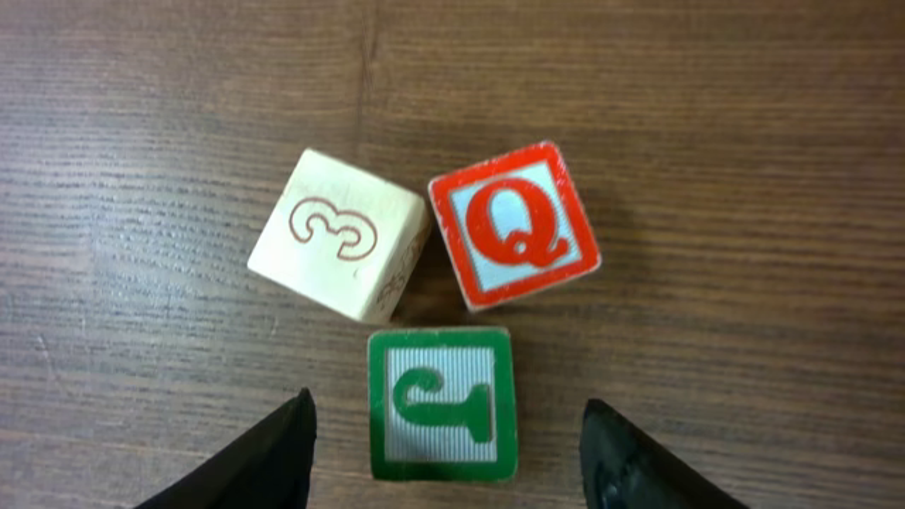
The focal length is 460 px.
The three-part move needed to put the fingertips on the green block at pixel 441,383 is 0.0 in left, 0.3 in up and 0.1 in forward.
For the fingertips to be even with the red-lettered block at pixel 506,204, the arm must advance 0.9 in.
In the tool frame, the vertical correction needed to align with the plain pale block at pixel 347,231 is 1.3 in up.
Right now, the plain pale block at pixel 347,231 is 1.8 in from the gripper tips.
